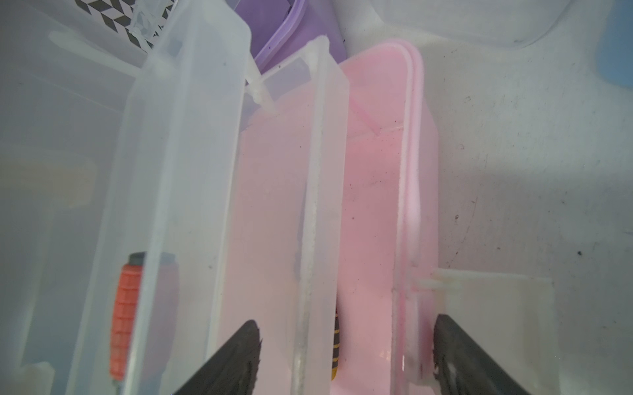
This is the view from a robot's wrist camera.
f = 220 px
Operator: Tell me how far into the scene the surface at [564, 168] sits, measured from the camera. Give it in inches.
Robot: 4.9 in
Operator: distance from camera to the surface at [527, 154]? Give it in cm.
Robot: 13.6 cm
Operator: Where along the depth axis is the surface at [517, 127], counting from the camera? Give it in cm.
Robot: 14.1 cm
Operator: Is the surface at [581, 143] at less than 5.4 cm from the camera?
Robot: No
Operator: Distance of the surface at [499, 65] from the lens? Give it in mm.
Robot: 152 mm
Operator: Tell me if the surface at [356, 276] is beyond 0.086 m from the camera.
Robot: Yes
